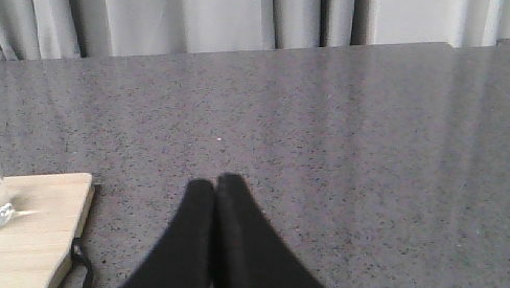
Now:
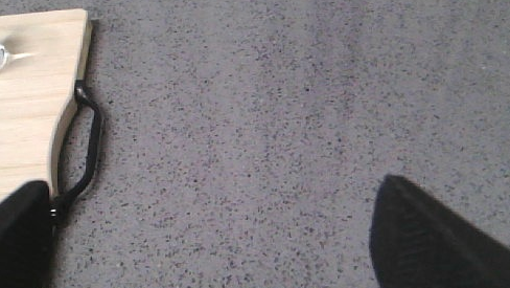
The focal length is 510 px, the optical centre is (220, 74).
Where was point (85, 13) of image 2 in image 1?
[90, 177]
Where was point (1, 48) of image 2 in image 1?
[9, 205]
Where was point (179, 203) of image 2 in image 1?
out of view
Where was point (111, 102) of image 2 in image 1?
[104, 261]
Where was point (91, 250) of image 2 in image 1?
out of view
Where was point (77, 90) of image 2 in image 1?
[74, 247]
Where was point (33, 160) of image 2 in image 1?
out of view
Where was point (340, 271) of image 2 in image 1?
out of view
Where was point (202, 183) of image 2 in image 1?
out of view
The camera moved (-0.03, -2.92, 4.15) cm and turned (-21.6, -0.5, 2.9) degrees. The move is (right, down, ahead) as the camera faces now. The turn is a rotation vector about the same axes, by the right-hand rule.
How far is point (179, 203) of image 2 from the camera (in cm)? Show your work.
Match in image 1: out of view, so can't triangulate
Estimated depth ≈ 32.3 cm
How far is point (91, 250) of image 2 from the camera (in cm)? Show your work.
Match in image 1: out of view, so can't triangulate
Estimated depth ≈ 30.5 cm
